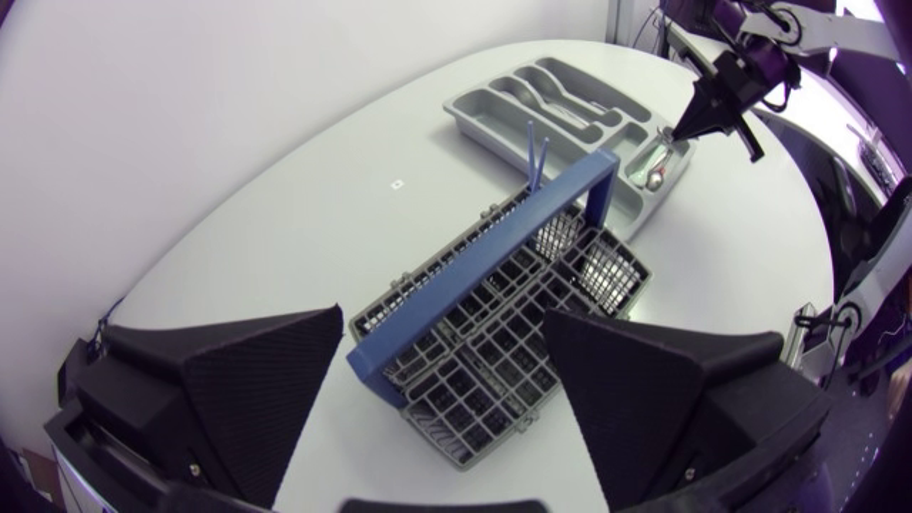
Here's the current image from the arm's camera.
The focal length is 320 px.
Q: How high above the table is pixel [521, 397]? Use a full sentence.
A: Measured up from the table, pixel [521, 397] is at 11.4 cm.
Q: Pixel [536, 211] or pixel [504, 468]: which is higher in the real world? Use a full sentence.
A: The one that's higher is pixel [536, 211].
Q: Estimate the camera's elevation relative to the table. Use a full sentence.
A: The camera is 35.1 cm above the table.
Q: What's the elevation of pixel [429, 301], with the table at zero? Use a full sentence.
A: Pixel [429, 301] is 21.4 cm above the table.
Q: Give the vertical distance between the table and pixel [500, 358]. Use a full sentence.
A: Pixel [500, 358] is 11.6 cm above the table.
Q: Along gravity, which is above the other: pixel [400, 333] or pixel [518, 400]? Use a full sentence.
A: Of pixel [400, 333] and pixel [518, 400], pixel [400, 333] is higher.
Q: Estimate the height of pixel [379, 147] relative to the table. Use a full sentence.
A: Relative to the table, the height of pixel [379, 147] is 0.0 cm.
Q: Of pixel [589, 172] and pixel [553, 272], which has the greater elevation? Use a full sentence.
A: Of pixel [589, 172] and pixel [553, 272], pixel [589, 172] is higher.
